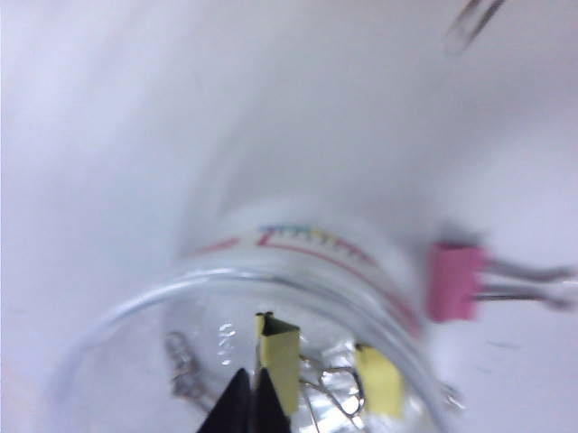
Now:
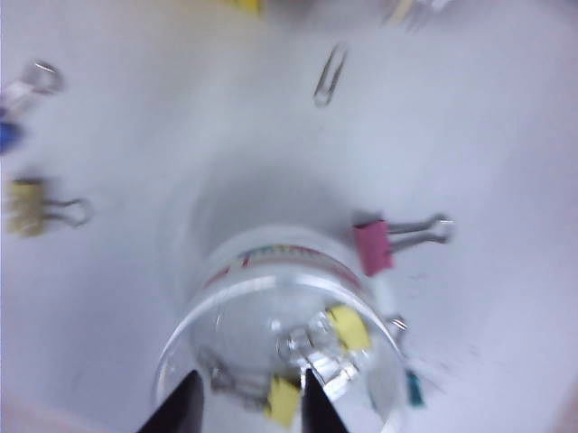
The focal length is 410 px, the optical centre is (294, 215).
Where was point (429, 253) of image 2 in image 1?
[531, 319]
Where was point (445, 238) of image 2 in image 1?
[563, 305]
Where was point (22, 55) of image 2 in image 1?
out of view
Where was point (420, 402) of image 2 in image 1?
out of view
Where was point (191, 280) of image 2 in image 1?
[190, 242]
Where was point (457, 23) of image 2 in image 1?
out of view
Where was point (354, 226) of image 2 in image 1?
[435, 244]
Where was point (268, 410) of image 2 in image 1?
out of view
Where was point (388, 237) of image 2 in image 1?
[479, 276]
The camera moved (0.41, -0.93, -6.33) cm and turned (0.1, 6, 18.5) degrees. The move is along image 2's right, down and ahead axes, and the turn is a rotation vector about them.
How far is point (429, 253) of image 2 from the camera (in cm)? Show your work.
In image 1: (531, 319)
Lens distortion: small
With the camera's turn undone = (531, 319) rotated by (-0.1, -6, -18.5) degrees = (497, 244)
Parallax in x = 497 − 429 = 68 px
Pixels from centre = 497 − 294 = 203 px
Depth = (focal length × move right − pixels from centre × move ahead) / parallax = (410 × 0.41 − 203 × (-6.33)) / 68 = (168.1 − (-1284.99)) / 68 = 1453.09 / 68 = 21.4 cm
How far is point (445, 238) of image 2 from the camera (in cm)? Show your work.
In image 1: (563, 305)
Lens distortion: small
With the camera's turn undone = (563, 305) rotated by (-0.1, -6, -18.5) degrees = (519, 222)
Parallax in x = 519 − 445 = 74 px
Pixels from centre = 519 − 294 = 225 px
Depth = (focal length × move right − pixels from centre × move ahead) / parallax = (410 × 0.41 − 225 × (-6.33)) / 74 = (168.1 − (-1424.25)) / 74 = 1592.35 / 74 = 21.5 cm
